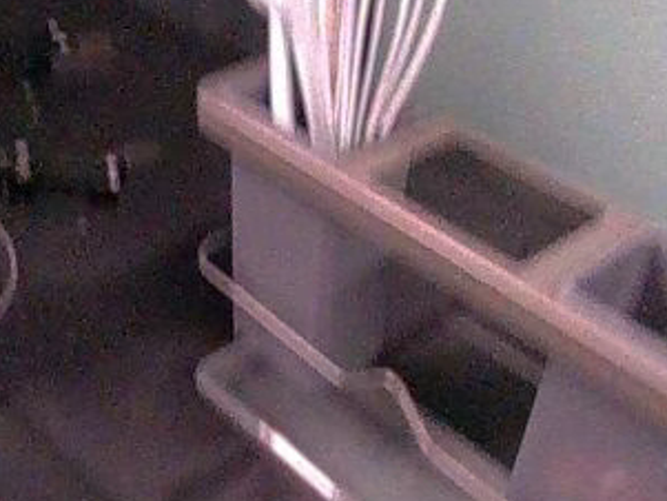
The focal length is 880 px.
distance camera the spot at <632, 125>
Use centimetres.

About 87.8 centimetres

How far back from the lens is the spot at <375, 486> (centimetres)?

About 37.6 centimetres

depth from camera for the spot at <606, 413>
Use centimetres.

About 25.9 centimetres

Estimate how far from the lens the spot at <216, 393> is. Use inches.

About 16.0 inches

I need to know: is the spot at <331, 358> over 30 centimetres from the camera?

Yep

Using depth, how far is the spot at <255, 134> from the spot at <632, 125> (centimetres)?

About 64.4 centimetres

